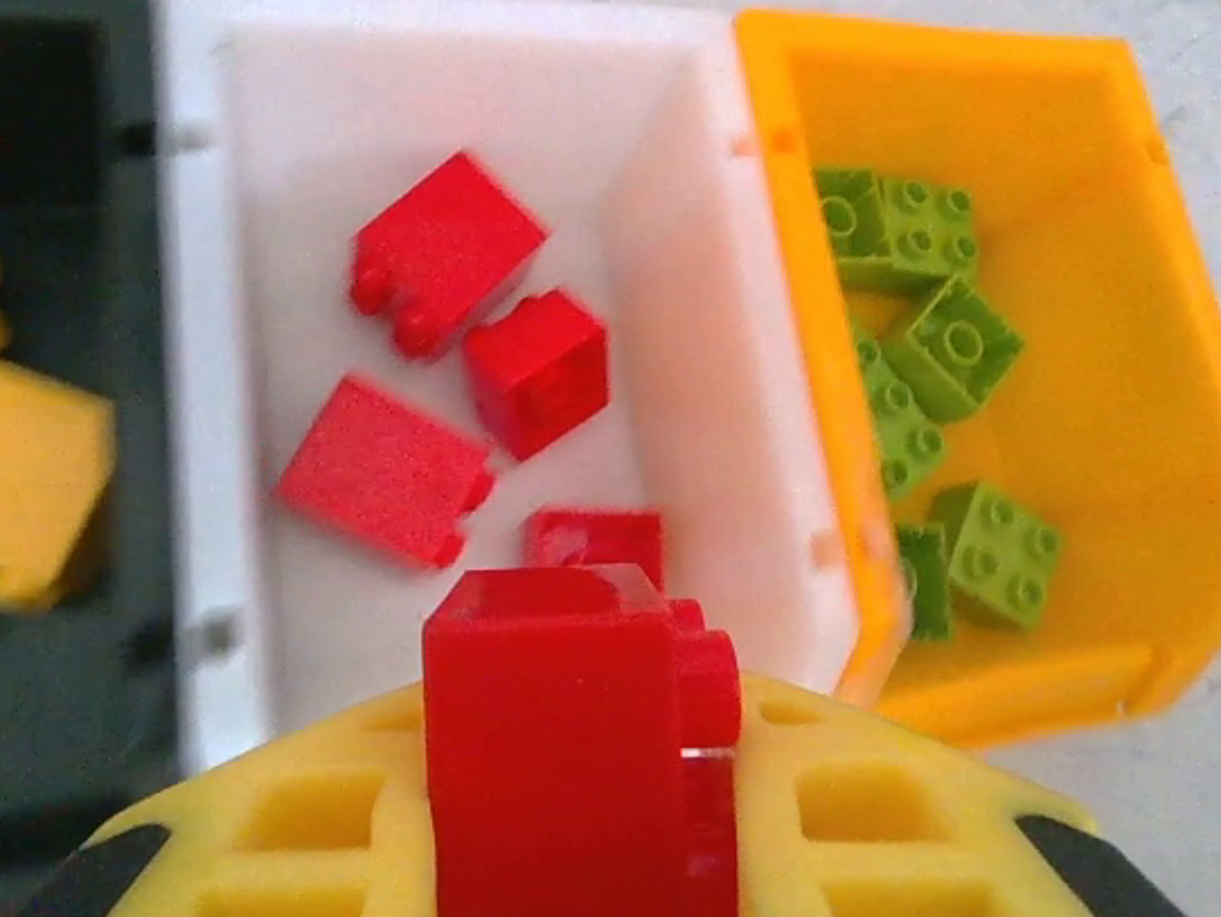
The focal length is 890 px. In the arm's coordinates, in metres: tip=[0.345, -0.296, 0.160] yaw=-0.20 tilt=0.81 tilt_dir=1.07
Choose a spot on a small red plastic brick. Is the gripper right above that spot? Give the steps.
Small red plastic brick: at (559, 749)
Where the gripper would land: (419, 697)
Offset right in the image ≈ -0.013 m (as if seen from straight overhead; perspective puts the point's pixel right of the landing spot)
Offset up in the image ≈ 0.000 m
Image right, in the arm's axes = (cos(yaw), sin(yaw)) = (cos(-0.20), sin(-0.20)) = (0.980, -0.199)
Image up, in the arm's axes = (-sin(yaw), cos(yaw)) = (0.199, 0.980)
Move = offset right × image right + offset up × image up = -0.013 × (0.980, -0.199) + 0.000 × (0.199, 0.980) = (-0.013, 0.003) m
Target = tip + move = (0.345, -0.296) + (-0.013, 0.003) = (0.332, -0.293) m
Distance to move = √((-0.013)² + 0.003²) = 0.013 m
Lined up (within 0.02 m)? 0.013 < 0.02, so yes
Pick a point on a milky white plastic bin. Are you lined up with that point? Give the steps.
Milky white plastic bin: at (672, 185)
Where the gripper would land: (419, 697)
Offset right in the image ≈ 0.047 m
Offset up in the image ≈ 0.118 m
Image right, in the arm's axes = (cos(yaw), sin(yaw)) = (cos(-0.20), sin(-0.20)) = (0.980, -0.199)
Image up, in the arm's axes = (-sin(yaw), cos(yaw)) = (0.199, 0.980)
Move = offset right × image right + offset up × image up = 0.047 × (0.980, -0.199) + 0.118 × (0.199, 0.980) = (0.070, 0.106) m
Target = tip + move = (0.345, -0.296) + (0.070, 0.106) = (0.415, -0.190) m
Distance to move = √(0.070² + 0.106²) = 0.127 m
Lined up (within 0.02 m)? 0.127 ≥ 0.02, so no
